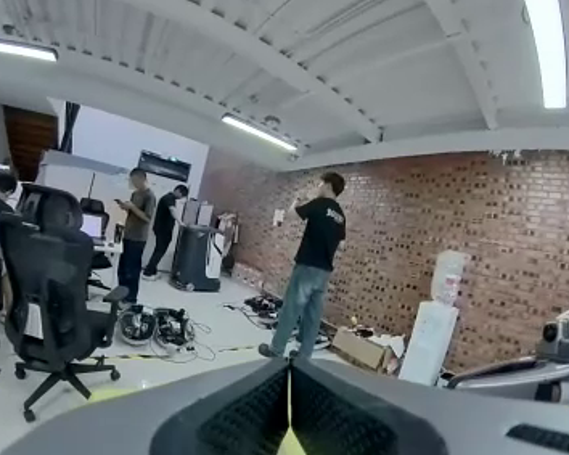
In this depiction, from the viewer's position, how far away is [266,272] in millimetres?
4537

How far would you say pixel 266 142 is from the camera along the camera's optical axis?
14.001 ft

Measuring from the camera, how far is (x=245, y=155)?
4.167 metres

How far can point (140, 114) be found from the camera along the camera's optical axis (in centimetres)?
312.6

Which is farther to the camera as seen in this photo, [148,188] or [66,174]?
[66,174]

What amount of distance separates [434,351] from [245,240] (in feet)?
14.161

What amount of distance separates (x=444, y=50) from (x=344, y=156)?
2.077 meters

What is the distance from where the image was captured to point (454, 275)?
1.908 metres

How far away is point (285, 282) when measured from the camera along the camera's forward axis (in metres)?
4.036

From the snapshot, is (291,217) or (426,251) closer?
(426,251)

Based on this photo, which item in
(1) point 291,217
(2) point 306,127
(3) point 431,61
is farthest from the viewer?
(1) point 291,217

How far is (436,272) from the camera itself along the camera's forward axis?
2031mm

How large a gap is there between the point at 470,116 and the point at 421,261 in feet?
5.645

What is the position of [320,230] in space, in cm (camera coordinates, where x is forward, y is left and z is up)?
(208.1, -31.3, -2.6)

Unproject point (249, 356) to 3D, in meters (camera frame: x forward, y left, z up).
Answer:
(2.032, 0.317, -1.175)

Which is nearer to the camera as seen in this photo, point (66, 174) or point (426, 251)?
point (426, 251)

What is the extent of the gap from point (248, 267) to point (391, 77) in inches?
159.13

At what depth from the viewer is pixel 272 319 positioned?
118.09 inches

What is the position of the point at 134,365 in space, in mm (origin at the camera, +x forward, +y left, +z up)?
(1428, 1089, -988)

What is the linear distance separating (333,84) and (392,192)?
4.729 ft

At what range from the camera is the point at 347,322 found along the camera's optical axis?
2.937 meters

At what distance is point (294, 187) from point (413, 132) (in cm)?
221.1

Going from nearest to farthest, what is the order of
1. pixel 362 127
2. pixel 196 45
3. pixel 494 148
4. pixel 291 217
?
pixel 494 148
pixel 196 45
pixel 362 127
pixel 291 217
